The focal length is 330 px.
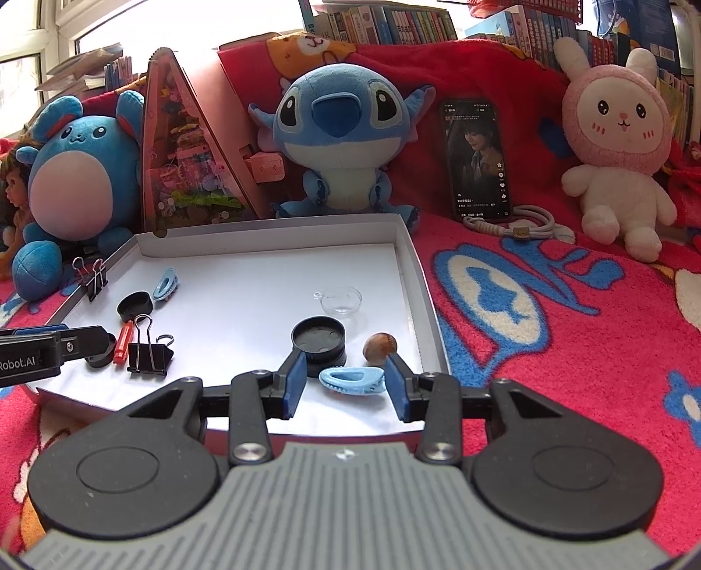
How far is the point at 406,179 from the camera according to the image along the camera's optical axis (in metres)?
0.398

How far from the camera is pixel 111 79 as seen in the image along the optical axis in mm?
348

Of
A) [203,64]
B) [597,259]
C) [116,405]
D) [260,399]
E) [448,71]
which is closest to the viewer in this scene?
[260,399]

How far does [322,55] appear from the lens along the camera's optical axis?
13.71 inches

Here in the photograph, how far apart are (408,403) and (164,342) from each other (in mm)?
203

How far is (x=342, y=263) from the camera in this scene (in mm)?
294

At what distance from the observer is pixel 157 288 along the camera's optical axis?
0.854ft

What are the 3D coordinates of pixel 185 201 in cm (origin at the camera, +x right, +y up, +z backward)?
(-19.9, 9.6, -36.0)

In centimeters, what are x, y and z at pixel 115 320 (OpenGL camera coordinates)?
(-20.7, -3.6, -23.8)

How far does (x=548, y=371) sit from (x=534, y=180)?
0.302 metres

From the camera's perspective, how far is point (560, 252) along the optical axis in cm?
28.9

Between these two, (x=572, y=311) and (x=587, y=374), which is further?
(x=572, y=311)

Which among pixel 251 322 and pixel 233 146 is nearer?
pixel 251 322

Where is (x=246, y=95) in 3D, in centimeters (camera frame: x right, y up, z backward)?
(-13.4, 24.6, -37.3)

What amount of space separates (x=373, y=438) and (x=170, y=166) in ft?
1.227

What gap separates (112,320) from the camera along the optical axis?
0.238 m

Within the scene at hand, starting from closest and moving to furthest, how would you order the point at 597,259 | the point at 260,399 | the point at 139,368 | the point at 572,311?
the point at 260,399, the point at 139,368, the point at 572,311, the point at 597,259

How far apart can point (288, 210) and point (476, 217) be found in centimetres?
22.2

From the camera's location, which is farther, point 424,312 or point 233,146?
point 233,146

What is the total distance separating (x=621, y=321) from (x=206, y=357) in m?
0.326

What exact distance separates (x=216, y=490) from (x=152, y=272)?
31.8 centimetres

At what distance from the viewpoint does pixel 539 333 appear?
0.204m

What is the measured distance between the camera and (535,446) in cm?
5.2
